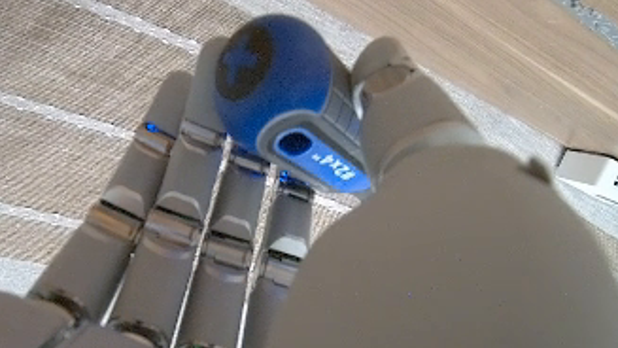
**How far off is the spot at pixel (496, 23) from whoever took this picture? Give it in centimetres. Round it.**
42 cm from the camera.

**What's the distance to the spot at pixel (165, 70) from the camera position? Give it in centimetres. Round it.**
48 cm.

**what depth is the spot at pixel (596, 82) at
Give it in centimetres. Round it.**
It's about 47 cm away.

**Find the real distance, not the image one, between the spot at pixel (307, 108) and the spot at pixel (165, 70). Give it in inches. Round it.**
16 in

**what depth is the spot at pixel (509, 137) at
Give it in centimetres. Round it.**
Estimated at 71 cm.

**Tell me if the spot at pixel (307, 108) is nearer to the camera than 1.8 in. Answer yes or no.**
no

